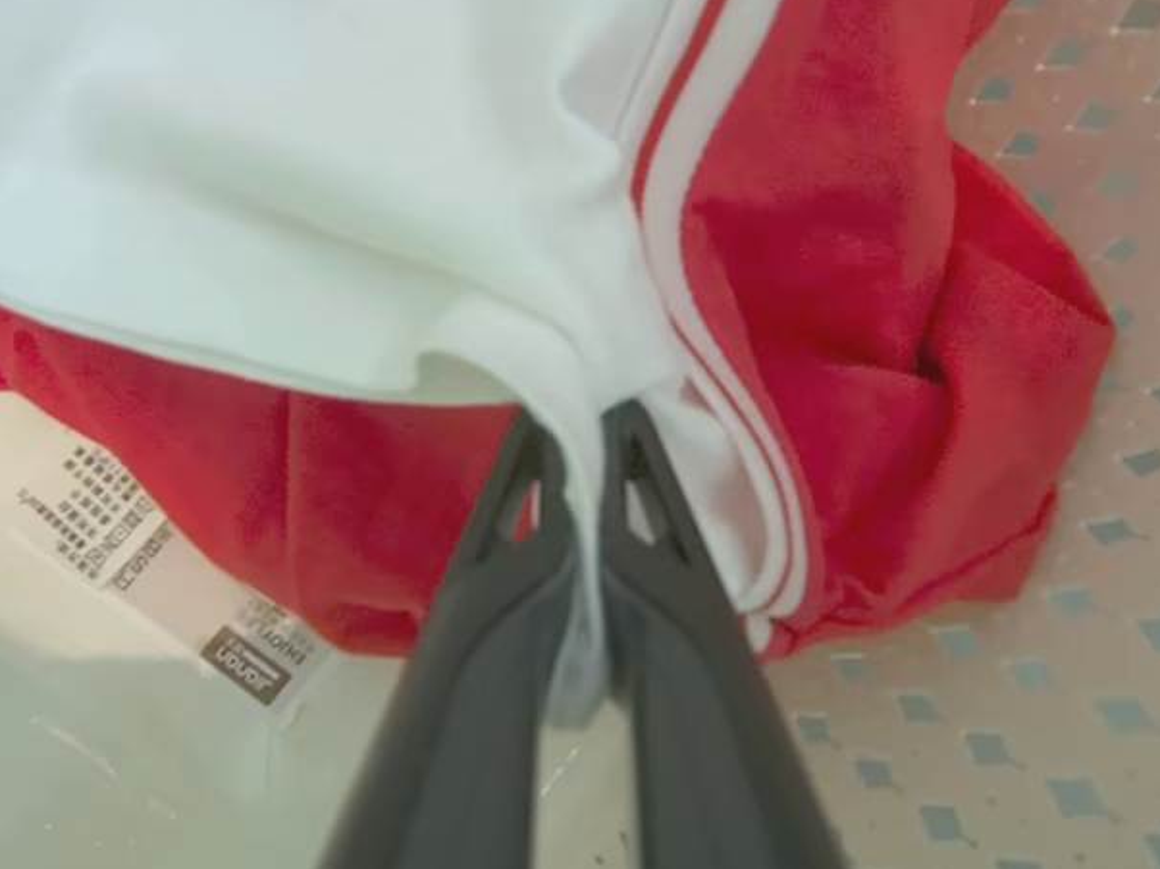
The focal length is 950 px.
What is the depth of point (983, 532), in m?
0.147
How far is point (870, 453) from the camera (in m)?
0.137
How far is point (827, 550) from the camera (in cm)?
13.8
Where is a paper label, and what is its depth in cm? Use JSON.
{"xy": [85, 511], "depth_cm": 17.1}
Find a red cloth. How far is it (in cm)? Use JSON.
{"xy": [900, 309], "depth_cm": 14.0}
